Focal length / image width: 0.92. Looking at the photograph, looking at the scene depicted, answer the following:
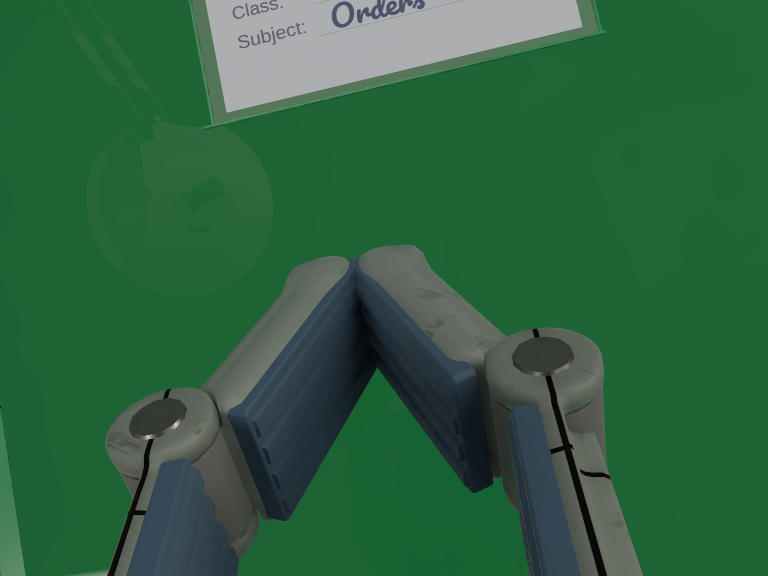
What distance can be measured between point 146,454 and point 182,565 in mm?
16

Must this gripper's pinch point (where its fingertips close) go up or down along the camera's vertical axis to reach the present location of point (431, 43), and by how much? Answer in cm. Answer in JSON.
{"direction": "up", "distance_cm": 6.8}

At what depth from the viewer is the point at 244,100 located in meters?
0.180

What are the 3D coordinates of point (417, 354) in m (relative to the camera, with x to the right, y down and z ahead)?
(0.005, 0.010, 0.102)

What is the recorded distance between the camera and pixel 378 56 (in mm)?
178

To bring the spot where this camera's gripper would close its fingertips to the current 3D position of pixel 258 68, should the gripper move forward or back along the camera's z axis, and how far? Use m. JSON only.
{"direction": "forward", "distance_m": 0.054}

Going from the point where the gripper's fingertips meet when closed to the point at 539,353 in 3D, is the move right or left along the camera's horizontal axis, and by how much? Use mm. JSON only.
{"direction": "right", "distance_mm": 23}

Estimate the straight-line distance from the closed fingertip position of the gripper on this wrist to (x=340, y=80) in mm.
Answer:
79

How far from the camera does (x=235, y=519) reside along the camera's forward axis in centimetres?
10.1

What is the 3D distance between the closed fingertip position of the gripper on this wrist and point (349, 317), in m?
0.005

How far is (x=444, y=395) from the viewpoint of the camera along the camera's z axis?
0.096m

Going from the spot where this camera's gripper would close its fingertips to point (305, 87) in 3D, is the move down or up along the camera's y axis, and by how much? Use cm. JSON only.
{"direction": "up", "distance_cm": 5.8}

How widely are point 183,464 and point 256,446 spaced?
1.2cm

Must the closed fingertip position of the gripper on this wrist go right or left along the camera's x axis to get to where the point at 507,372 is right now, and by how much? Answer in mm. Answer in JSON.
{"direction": "right", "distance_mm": 19}

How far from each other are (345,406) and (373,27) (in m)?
0.103

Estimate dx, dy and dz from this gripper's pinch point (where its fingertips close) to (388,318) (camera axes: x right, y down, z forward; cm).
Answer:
(0.4, -0.3, -1.5)

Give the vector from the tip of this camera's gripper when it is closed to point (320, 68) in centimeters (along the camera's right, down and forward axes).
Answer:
(-1.3, -6.3, 5.2)

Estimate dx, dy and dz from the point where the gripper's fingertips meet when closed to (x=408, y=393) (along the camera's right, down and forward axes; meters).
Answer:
(0.007, 0.010, -0.008)

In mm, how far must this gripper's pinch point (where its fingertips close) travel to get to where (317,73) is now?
82

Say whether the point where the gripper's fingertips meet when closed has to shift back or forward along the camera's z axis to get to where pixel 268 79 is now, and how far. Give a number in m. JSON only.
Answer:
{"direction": "forward", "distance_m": 0.053}
